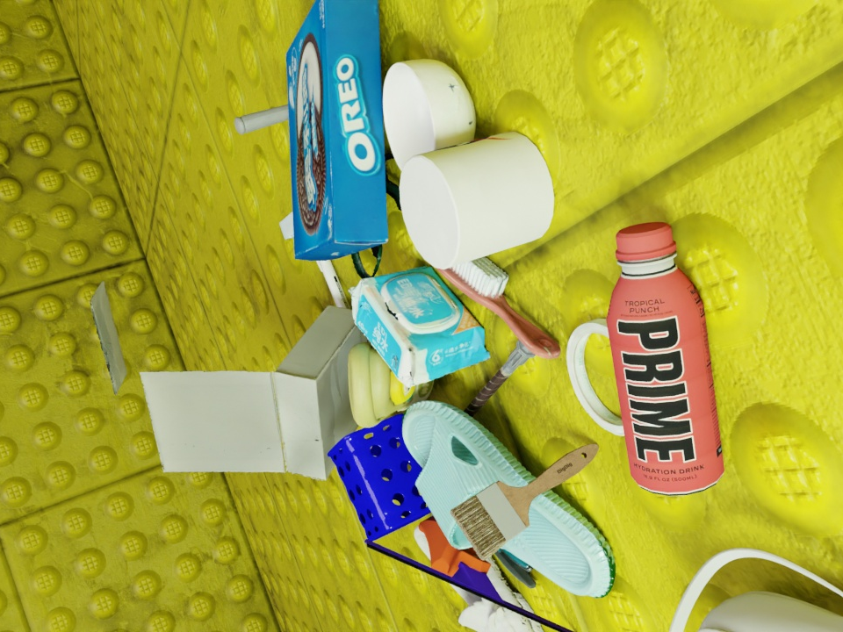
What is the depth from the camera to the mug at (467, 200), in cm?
66.1
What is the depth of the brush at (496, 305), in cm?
71.9
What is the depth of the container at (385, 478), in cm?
92.2
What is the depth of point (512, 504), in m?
0.650
